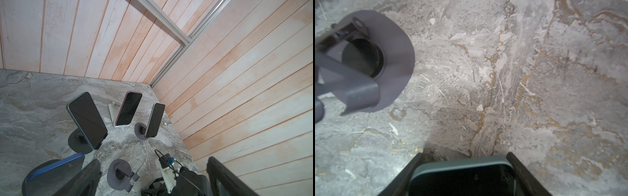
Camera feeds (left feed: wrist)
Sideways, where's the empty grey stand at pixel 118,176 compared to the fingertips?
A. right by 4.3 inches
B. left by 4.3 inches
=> B
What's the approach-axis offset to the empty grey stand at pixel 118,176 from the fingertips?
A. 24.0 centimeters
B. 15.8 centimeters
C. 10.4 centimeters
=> B
